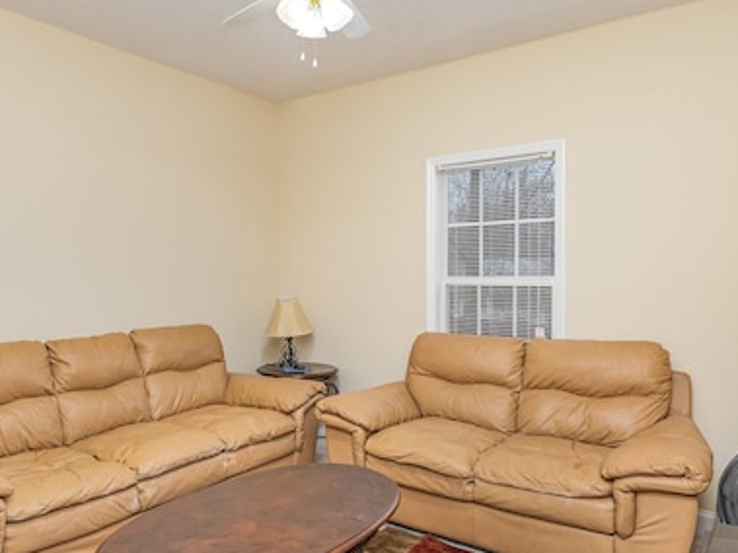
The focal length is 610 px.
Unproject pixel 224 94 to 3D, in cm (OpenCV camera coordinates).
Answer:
(-111, -139, 452)

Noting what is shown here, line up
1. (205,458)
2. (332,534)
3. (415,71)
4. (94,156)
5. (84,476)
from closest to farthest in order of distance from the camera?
1. (332,534)
2. (84,476)
3. (205,458)
4. (94,156)
5. (415,71)

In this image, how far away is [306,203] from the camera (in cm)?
487

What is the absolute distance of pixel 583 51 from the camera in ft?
12.2

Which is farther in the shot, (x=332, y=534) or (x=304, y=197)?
(x=304, y=197)

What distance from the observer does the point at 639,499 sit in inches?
105

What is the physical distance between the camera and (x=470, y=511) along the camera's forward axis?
9.83ft

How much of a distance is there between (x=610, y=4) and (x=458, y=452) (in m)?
2.47

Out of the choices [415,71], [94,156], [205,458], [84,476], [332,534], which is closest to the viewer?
[332,534]

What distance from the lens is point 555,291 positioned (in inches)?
152

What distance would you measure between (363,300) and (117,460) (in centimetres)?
226

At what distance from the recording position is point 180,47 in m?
3.68

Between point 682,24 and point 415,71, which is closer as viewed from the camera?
point 682,24

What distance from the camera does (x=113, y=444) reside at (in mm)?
2907

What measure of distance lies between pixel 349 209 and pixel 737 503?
2.87 m

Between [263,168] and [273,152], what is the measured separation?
19 cm

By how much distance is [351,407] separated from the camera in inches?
133

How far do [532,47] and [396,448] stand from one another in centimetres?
254

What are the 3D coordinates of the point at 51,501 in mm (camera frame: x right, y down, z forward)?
(-1252, 887, 2280)

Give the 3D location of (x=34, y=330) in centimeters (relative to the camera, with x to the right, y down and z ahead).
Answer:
(-191, 31, 327)

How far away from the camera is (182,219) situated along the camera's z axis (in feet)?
13.7

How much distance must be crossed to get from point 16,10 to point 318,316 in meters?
2.90

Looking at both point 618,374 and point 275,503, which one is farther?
point 618,374
